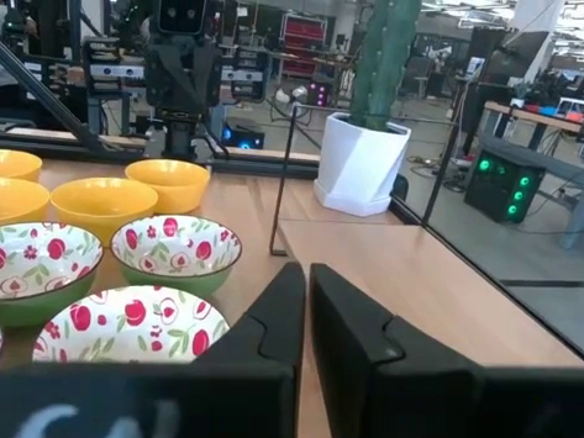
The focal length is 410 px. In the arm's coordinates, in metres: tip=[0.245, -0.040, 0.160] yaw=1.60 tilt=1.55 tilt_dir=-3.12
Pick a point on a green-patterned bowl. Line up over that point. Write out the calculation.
Green-patterned bowl: pixel (175, 252)
Where the gripper would land: below the picture
Offset right in the picture ≈ -0.090 m
Offset up in the picture ≈ 0.329 m
Picture right, in the arm's axes = (cos(yaw), sin(yaw)) = (cos(1.60), sin(1.60)) = (-0.029, 1.000)
Picture up, in the arm's axes = (-sin(yaw), cos(yaw)) = (-1.000, -0.029)
Move = offset right × picture right + offset up × picture up = -0.090 × (-0.029, 1.000) + 0.329 × (-1.000, -0.029) = (-0.326, -0.100) m
Target = tip + move = (0.245, -0.040) + (-0.326, -0.100) = (-0.081, -0.140) m
Distance to move = √((-0.326)² + (-0.100)²) = 0.341 m
Already lined up (within 0.02 m)? 0.341 ≥ 0.02, so no
